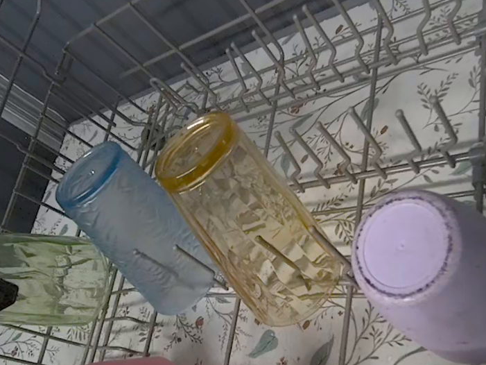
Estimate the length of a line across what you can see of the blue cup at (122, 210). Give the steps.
Physical size ≈ 15.0 cm
Edges: (75, 162), (203, 295)
Size in the image = √((203 − 75)² + (295 − 162)²) = 185 px
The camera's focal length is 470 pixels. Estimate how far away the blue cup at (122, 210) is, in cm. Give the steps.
Distance from the camera = focal length × physical size ÷ size in the image = 470 × 15.0 ÷ 185 = 38.1 cm
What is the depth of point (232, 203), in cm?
29.2
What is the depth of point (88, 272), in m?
0.43
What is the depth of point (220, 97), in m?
0.61
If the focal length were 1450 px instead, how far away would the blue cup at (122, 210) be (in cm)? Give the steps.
Distance from the camera = focal length × physical size ÷ size in the image = 1450 × 15.0 ÷ 185 = 117.6 cm
